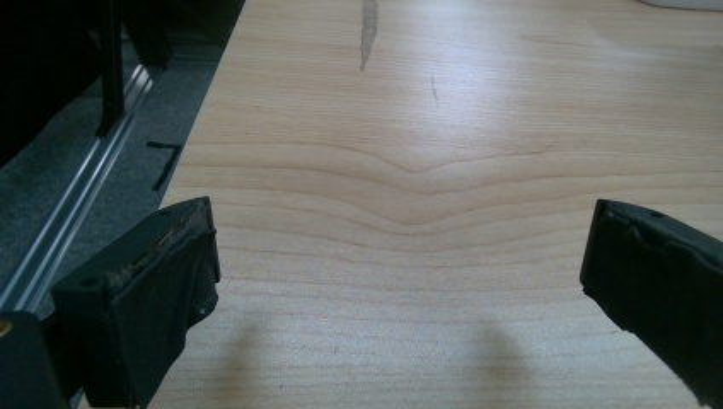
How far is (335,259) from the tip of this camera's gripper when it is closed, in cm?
2.6

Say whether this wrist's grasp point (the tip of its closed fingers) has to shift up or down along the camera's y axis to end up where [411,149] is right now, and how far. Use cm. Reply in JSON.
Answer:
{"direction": "up", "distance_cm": 3.2}

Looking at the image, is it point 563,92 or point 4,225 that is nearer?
point 563,92

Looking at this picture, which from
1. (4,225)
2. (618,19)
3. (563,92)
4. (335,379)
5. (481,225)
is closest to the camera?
(335,379)

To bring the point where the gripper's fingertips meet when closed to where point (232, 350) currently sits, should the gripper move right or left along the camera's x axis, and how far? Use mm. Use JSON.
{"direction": "left", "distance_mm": 47}

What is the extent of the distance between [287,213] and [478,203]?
0.243 feet

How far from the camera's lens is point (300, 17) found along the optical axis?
0.221m

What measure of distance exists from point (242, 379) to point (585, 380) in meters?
0.100

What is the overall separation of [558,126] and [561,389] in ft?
0.398

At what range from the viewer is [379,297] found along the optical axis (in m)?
0.120

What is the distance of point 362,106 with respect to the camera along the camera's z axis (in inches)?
6.95

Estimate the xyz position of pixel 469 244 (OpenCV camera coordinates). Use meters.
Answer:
(0.039, 0.014, 0.135)

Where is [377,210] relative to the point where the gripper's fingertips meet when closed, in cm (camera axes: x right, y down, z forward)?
(-0.4, -0.5, 2.7)

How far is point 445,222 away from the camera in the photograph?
140 mm

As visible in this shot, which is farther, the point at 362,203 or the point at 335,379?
the point at 362,203

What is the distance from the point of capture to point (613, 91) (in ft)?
0.651

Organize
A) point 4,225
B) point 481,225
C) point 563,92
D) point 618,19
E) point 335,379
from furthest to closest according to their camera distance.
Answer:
point 4,225
point 618,19
point 563,92
point 481,225
point 335,379

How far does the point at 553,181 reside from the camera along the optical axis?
156mm

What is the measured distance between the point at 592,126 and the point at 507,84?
0.154 ft

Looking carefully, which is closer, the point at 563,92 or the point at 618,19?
the point at 563,92

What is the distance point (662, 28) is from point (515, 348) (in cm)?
25.8

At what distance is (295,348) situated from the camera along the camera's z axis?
0.109 metres

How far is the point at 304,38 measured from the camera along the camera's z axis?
208 millimetres

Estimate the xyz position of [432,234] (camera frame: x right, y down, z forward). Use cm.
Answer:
(2.6, 1.1, 13.6)

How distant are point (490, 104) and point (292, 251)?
12.4 centimetres

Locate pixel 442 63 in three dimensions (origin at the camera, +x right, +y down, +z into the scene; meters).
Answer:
(0.044, -0.078, 0.203)

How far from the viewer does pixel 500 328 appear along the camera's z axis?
0.117m
